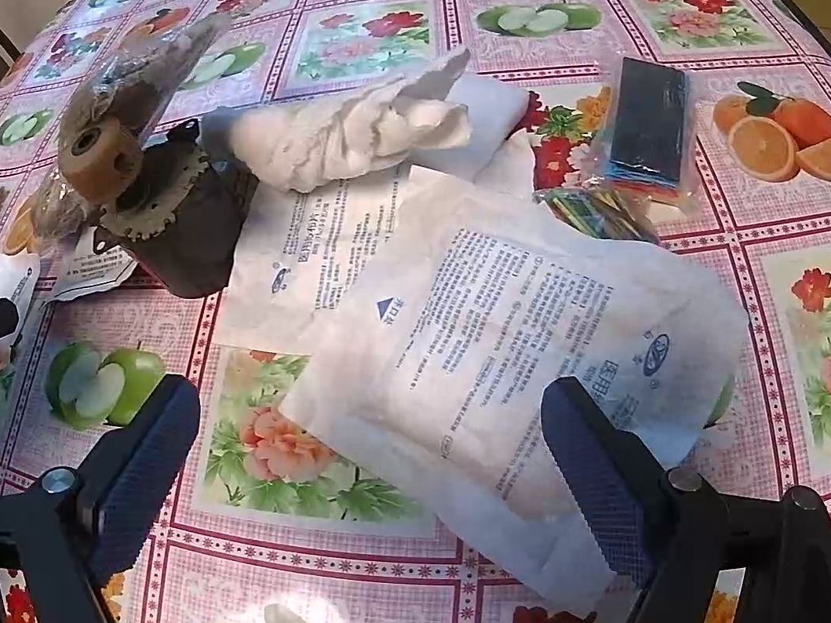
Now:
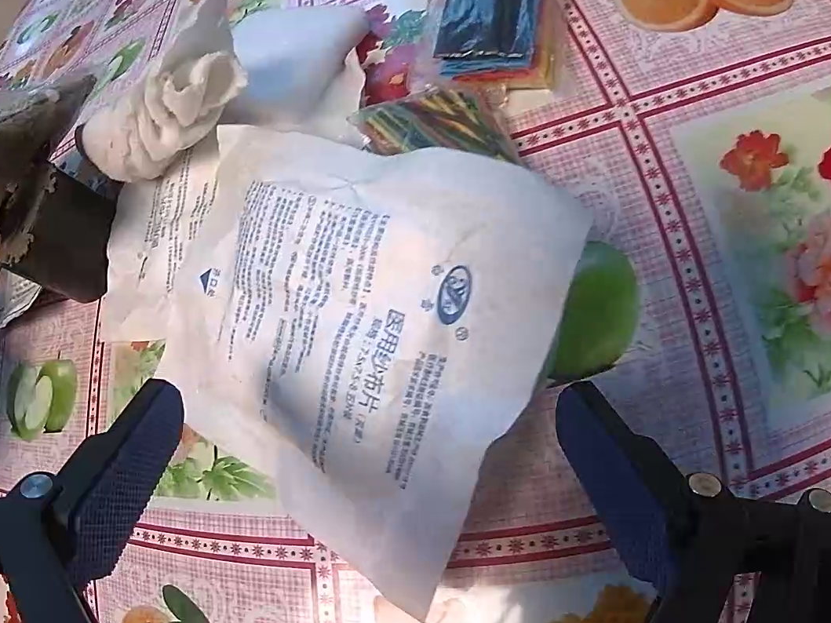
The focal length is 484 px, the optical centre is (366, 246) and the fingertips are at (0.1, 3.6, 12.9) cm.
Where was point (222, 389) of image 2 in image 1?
[386, 413]
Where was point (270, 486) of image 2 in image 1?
[420, 508]
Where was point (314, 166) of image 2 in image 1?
[539, 232]
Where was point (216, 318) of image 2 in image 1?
[394, 346]
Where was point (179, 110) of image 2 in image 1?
[389, 140]
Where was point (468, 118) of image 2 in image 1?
[630, 218]
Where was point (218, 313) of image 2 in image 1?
[397, 341]
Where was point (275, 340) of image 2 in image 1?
[479, 374]
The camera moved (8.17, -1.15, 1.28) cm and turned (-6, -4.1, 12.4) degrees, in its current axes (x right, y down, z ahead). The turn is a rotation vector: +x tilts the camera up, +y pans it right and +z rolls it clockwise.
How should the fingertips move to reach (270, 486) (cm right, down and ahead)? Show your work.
In image 1: (420, 508)
Lens distortion: too large to triangulate
Depth ~ 14.9 cm
Right of the camera ~ -3.3 cm
Down from the camera ~ 8.2 cm
From the fingertips = (right, down, depth) - fingertips = (-3.3, 8.2, 14.9) - (0.1, 3.6, 12.9) = (-3.4, 4.6, 2.0) cm
Would the fingertips close on that exact spot? no
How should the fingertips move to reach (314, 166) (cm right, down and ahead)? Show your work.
In image 1: (539, 232)
Lens distortion: small
Without the rotation = (539, 232) rotated by (6, 4.1, -12.4) degrees = (568, 138)
Shift in x = 568 - 314 = 254 px
Pixels from centre = 568 - 366 = 202 px
Depth = (focal length * move right - pixels from centre * move ahead) / shift = (484 * 8.17 - 202 * 1.28) / 254 = (3954.28 - 258.56) / 254 = 3695.72 / 254 = 14.6 cm
Right of the camera = (x - centre x) * depth / focal length = (314 - 366) * 14.6 / 484 = -1.6 cm
Down from the camera = (y - centre y) * depth / focal length = (166 - 246) * 14.6 / 484 = -2.4 cm
From the fingertips = (right, down, depth) - fingertips = (-1.6, -2.4, 14.6) - (0.1, 3.6, 12.9) = (-1.7, -6.0, 1.7) cm
Would the fingertips close on that exact spot? no
